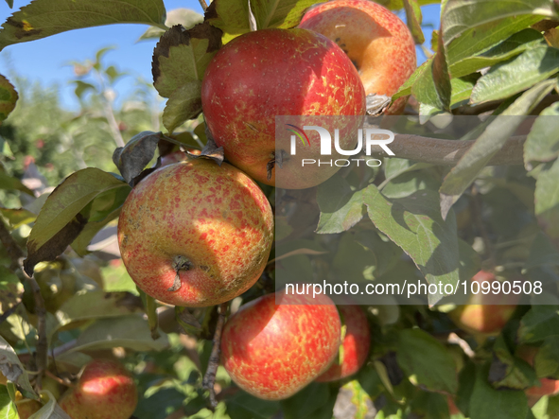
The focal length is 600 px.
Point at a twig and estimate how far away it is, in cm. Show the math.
Location: (451, 149)
Endpoints: (375, 153), (523, 151)
Size in the image = √((523 − 375)² + (153 − 151)²) = 148 px
Physical size ≈ 8.0 cm
Depth = focal length × physical size ÷ size in the image = 600 × 8.0 ÷ 148 = 32.4 cm
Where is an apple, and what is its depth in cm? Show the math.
Location: (277, 93)
Endpoints: (217, 144), (345, 55)
Size in the image = √((345 − 217)² + (144 − 55)²) = 156 px
Physical size ≈ 8.1 cm
Depth = focal length × physical size ÷ size in the image = 600 × 8.1 ÷ 156 = 31.2 cm
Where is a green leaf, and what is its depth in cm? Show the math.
Location: (489, 145)
Endpoints: (441, 210), (546, 80)
Size in the image = √((546 − 441)² + (210 − 80)²) = 167 px
Physical size ≈ 7.1 cm
Depth = focal length × physical size ÷ size in the image = 600 × 7.1 ÷ 167 = 25.5 cm
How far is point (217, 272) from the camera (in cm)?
31.3
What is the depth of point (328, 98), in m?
0.31
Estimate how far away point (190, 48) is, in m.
0.33
